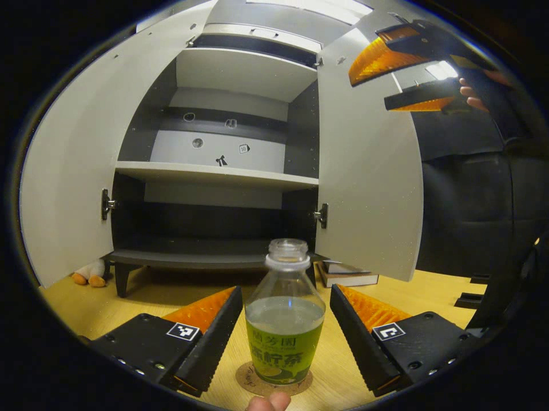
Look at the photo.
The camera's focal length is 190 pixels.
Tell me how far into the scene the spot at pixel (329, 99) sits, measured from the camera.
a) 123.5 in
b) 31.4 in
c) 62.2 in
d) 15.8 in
d)
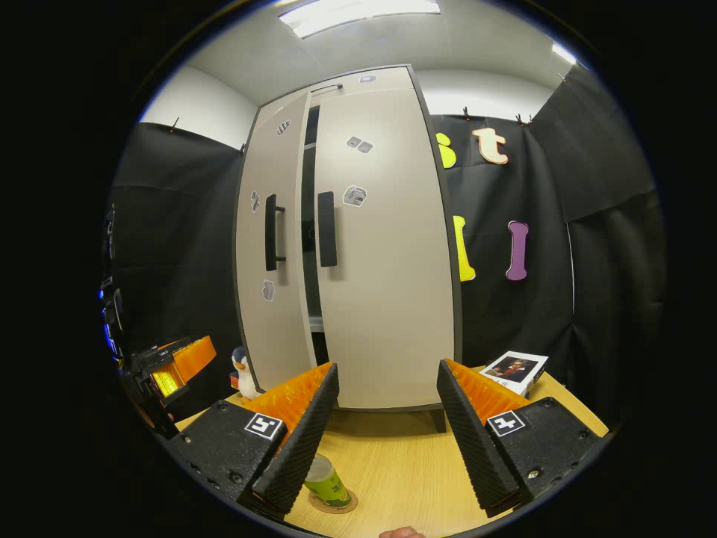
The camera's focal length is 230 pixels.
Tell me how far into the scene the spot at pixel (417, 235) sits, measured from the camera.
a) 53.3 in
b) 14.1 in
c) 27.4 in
b)
